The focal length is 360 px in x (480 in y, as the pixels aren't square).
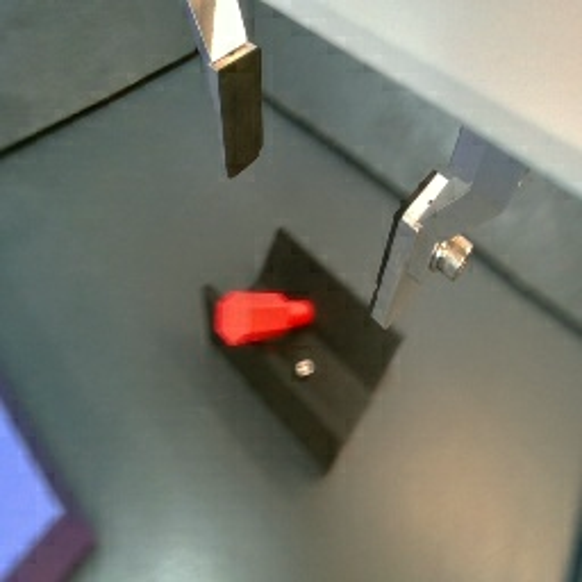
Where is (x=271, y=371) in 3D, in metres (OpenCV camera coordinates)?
(-0.008, 0.037, 0.228)

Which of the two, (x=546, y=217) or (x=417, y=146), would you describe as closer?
(x=546, y=217)

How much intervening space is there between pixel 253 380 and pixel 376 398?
0.10 m

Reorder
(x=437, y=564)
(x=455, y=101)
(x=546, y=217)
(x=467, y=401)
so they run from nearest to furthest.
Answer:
(x=455, y=101) < (x=437, y=564) < (x=467, y=401) < (x=546, y=217)

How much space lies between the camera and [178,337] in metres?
0.28

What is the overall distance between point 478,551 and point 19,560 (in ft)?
0.85

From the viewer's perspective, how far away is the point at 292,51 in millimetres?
436

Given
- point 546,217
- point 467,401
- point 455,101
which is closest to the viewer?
point 455,101

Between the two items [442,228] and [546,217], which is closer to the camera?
[442,228]

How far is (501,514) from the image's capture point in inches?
9.48

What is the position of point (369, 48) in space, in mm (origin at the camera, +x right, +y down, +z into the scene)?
(18, -38, 74)

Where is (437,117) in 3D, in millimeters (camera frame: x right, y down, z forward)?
(159, -137, 367)

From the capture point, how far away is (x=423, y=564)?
0.728ft

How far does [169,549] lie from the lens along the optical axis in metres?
0.21

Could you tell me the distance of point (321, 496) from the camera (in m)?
0.24

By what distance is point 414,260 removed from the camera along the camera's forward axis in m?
0.11

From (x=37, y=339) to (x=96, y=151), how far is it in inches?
7.06

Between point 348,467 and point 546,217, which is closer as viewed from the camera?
point 348,467

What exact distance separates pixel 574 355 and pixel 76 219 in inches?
18.09

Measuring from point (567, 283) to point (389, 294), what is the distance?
0.30 meters

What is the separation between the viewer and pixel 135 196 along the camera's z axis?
35.3cm

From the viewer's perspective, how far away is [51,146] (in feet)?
1.24

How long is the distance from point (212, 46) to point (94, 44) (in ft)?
1.17
